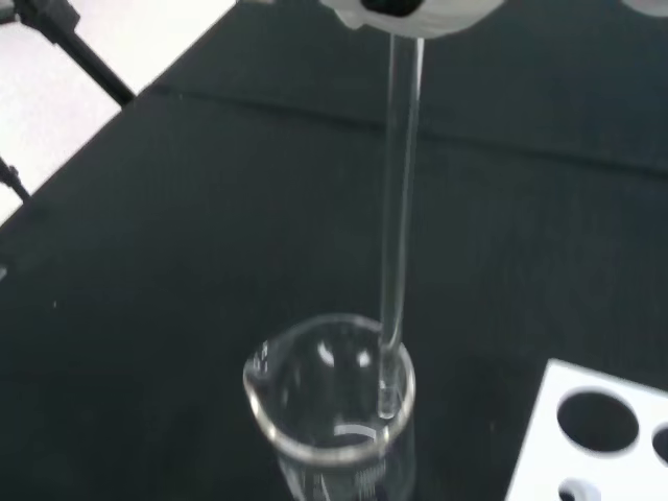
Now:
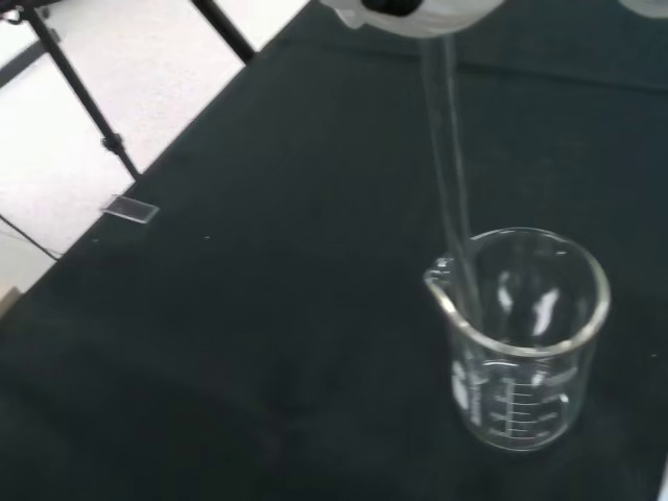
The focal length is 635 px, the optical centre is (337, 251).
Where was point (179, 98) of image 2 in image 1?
[90, 120]
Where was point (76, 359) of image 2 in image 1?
out of view
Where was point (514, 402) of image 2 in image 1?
[331, 500]
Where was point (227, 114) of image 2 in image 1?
[91, 164]
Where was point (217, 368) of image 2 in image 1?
[49, 457]
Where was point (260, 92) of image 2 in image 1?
[129, 140]
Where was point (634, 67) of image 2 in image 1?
[498, 121]
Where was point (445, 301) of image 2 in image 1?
[255, 403]
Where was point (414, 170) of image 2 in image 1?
[279, 229]
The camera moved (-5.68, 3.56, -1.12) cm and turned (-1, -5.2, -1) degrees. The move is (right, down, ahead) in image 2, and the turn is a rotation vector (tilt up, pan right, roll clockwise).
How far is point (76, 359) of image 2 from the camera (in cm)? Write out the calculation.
Match in image 1: out of view, so can't triangulate
Depth ≈ 40.9 cm
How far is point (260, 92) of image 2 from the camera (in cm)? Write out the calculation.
Match in image 1: (129, 140)
Lens distortion: small
Without the rotation = (129, 140) rotated by (1, 5.2, 1) degrees = (193, 128)
Disparity in x = 193 - 260 = -67 px
Pixels from centre = 193 - 337 = -144 px
Depth = (focal length · move right - pixels from centre · move ahead) / disparity = (635 · (-5.68) - (-144) · (-1.12)) / (-67) = (-3606.8 - 161.28) / (-67) = -3768.08 / (-67) = 56.2 cm
